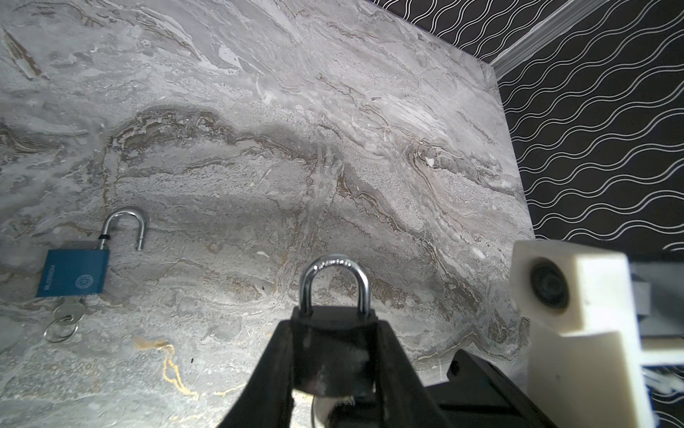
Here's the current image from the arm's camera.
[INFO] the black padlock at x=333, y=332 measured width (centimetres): 3
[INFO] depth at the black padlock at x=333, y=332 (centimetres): 8
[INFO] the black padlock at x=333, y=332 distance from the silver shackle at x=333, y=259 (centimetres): 2
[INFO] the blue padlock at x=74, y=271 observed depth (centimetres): 20
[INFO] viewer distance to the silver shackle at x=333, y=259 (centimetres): 9
